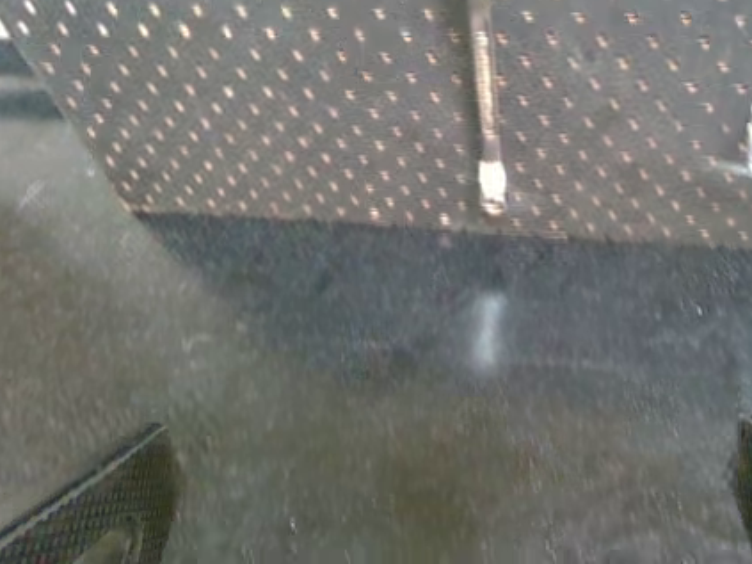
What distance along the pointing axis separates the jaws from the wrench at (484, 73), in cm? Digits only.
25.8
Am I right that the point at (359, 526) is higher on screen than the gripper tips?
no
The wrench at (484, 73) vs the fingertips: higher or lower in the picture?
higher
